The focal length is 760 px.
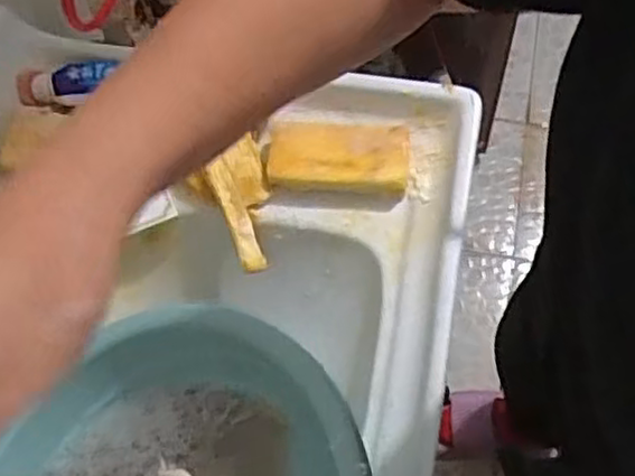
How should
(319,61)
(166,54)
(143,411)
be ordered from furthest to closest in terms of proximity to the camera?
(143,411)
(319,61)
(166,54)

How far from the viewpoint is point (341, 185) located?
2.323 ft

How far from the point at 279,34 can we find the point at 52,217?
0.113m

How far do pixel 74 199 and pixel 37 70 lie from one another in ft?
1.826

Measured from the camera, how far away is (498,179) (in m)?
1.534

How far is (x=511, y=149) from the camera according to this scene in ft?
5.044

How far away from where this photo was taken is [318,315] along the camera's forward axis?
2.441 ft

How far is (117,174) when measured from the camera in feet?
0.867

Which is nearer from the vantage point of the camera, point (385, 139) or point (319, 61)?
point (319, 61)

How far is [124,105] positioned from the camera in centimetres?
27.3

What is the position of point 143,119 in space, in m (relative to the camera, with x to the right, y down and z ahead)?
(-0.059, -0.041, 0.272)

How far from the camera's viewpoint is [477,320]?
1.445m

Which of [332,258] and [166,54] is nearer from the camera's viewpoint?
[166,54]

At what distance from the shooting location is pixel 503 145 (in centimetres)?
153.0

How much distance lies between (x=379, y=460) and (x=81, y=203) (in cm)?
43.7

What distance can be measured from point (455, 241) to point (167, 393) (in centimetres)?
28.7

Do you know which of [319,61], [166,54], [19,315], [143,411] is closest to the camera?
[19,315]

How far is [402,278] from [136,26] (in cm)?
37.7

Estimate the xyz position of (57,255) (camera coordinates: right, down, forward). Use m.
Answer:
(-0.080, 0.005, 0.253)

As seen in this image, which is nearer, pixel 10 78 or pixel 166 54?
pixel 166 54

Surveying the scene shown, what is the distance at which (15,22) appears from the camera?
2.406 feet

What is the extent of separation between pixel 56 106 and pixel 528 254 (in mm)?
993

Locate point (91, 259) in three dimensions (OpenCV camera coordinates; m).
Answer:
(-0.072, 0.006, 0.258)
